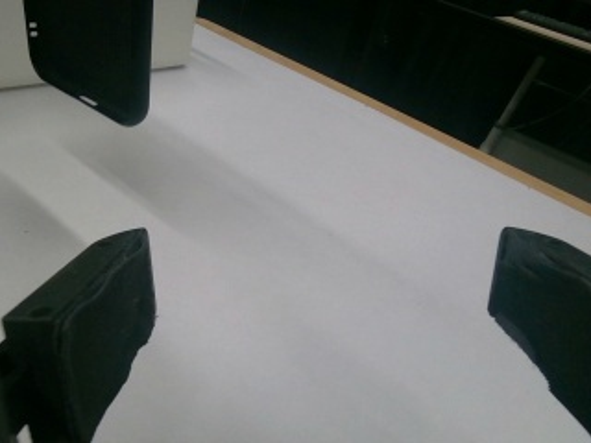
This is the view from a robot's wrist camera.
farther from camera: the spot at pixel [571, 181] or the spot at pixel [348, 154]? The spot at pixel [571, 181]
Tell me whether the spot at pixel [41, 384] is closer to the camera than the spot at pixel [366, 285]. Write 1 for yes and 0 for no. 1
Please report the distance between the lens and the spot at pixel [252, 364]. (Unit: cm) 17.5 cm
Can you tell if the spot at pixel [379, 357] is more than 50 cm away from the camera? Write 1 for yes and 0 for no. 0
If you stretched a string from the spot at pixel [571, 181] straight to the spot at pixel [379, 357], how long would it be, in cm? 169.1 cm
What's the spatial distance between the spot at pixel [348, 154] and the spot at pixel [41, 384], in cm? 33.0 cm
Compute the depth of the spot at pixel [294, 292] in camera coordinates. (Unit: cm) 21.6 cm
